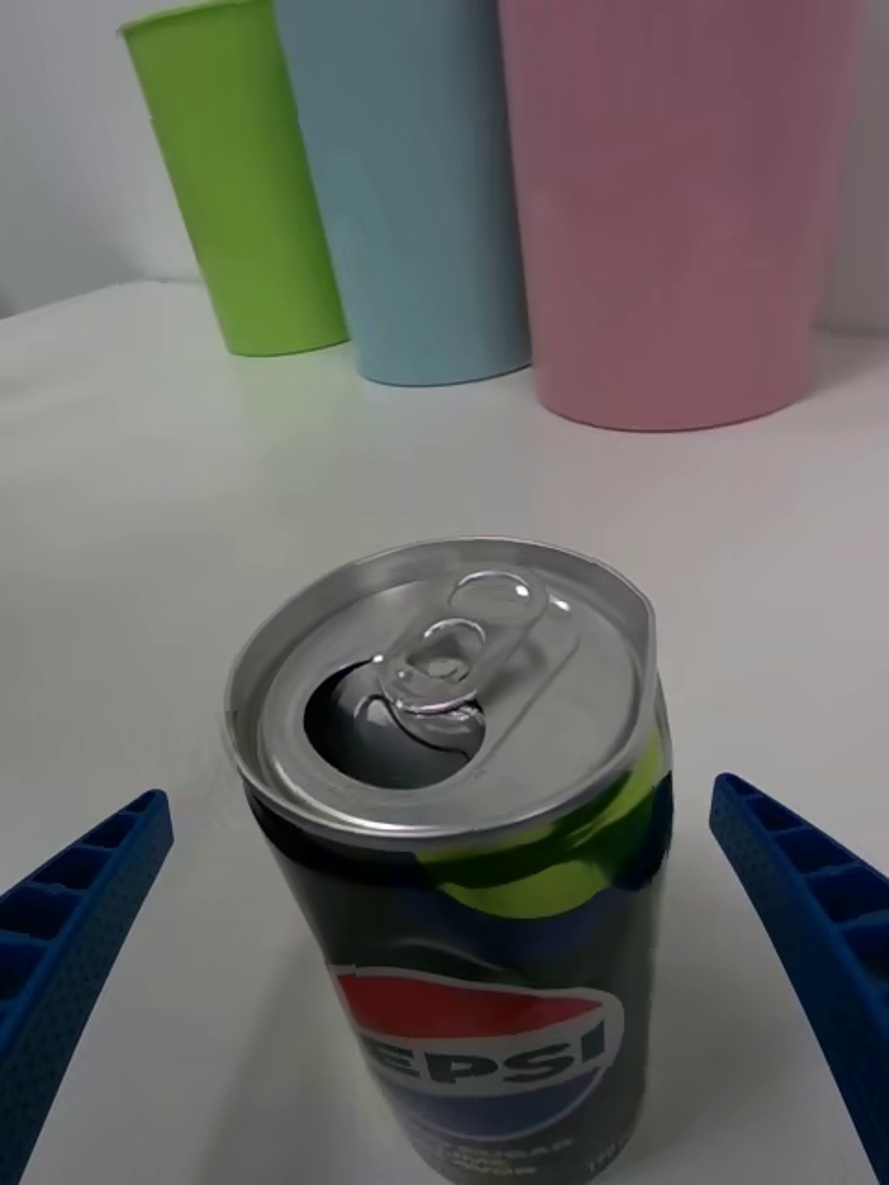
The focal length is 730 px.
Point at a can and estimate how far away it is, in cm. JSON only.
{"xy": [473, 804], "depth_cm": 7.0}
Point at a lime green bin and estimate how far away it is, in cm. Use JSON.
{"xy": [221, 100], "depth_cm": 47.7}
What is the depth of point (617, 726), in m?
0.075
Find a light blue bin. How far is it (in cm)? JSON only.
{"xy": [406, 134], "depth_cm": 38.5}
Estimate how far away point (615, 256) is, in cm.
32.6
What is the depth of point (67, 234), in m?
1.094
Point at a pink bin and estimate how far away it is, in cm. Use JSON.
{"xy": [676, 208], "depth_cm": 30.6}
